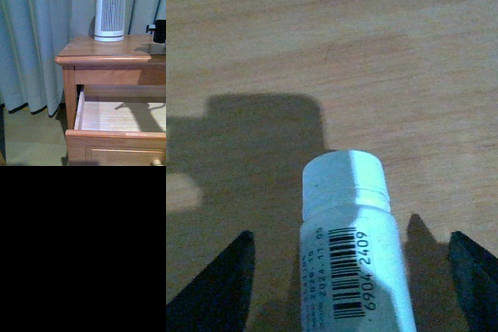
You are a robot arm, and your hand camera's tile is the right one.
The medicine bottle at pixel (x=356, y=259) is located 0.008 meters from the end effector's fingertips.
